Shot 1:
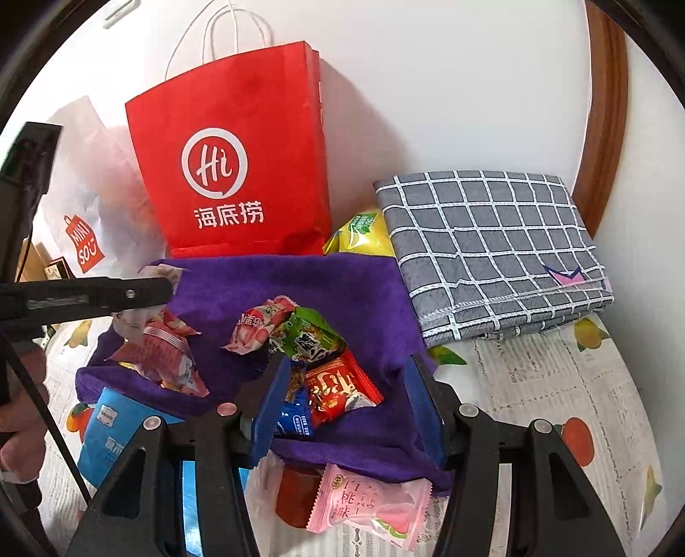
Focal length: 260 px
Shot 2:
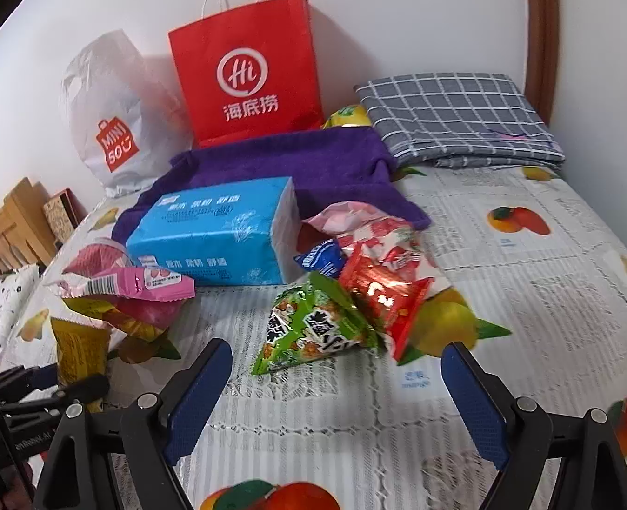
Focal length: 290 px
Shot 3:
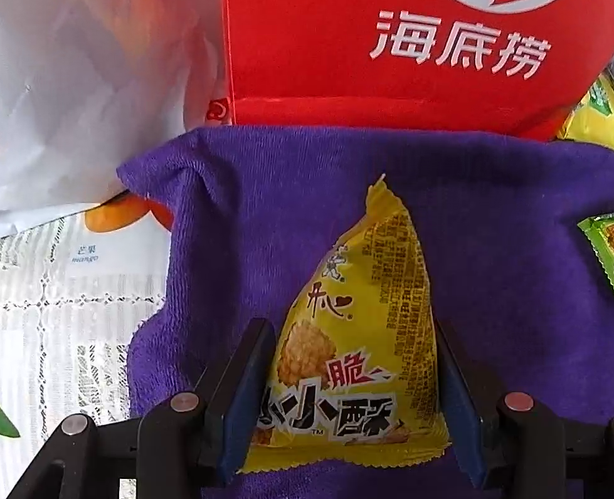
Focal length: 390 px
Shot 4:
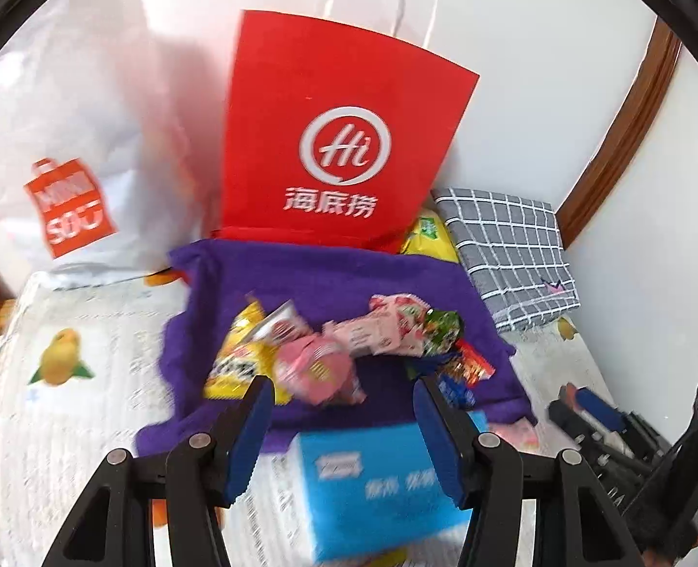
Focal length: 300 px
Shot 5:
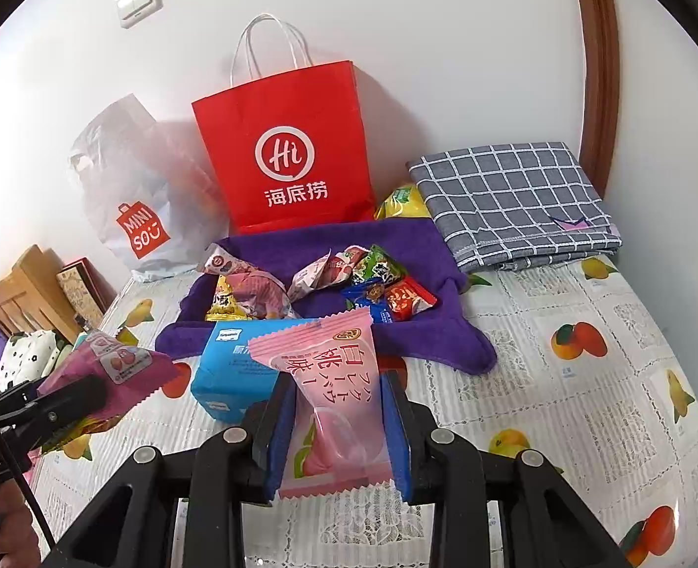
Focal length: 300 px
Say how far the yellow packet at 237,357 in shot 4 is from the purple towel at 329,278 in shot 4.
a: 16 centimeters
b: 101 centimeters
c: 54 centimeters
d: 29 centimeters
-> a
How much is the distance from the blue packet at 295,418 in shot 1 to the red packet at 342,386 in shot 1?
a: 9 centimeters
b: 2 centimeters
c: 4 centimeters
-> c
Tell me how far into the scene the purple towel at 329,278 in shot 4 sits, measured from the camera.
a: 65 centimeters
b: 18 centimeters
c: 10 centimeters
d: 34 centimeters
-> d
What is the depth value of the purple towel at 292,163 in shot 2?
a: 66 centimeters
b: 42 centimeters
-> b
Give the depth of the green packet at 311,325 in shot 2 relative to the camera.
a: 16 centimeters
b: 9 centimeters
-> a
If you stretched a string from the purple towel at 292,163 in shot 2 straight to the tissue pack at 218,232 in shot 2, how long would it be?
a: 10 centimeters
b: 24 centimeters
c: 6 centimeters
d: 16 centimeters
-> b
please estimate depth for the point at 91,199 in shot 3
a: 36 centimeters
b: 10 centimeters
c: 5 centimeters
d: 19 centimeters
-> d
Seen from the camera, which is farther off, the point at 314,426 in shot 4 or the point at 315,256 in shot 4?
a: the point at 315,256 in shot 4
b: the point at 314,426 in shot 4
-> a
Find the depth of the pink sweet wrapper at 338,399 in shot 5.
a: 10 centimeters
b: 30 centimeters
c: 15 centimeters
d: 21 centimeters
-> a
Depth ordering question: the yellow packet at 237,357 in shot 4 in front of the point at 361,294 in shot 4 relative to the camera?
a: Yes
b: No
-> a
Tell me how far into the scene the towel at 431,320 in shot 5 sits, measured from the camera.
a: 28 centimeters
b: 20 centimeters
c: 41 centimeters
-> a
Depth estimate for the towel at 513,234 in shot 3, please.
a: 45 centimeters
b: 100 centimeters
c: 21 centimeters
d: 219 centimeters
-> c
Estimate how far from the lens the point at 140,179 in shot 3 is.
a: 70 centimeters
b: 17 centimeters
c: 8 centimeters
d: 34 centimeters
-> b
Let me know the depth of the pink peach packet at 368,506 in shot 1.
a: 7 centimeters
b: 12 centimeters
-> b
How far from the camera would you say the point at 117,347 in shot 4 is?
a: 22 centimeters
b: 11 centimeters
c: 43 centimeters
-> a
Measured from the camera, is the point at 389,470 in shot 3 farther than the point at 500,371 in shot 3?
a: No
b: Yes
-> a
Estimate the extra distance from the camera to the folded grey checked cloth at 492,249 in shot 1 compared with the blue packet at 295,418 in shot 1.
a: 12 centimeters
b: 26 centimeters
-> a
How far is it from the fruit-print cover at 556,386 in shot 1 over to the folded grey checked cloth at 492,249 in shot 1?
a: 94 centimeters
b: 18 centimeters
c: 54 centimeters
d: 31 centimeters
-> b
